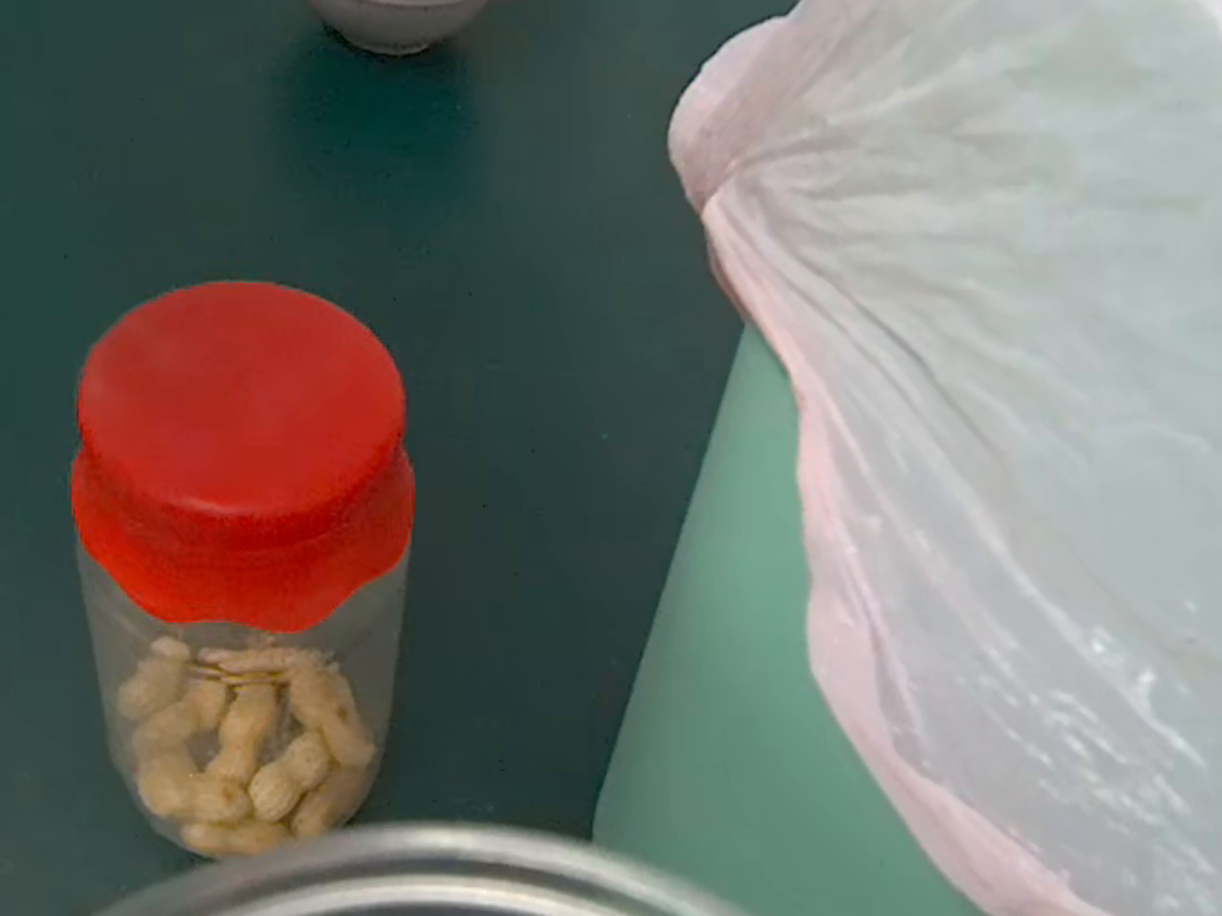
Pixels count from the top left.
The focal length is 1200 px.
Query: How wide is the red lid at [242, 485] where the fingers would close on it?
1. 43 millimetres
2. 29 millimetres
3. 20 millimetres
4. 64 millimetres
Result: 4
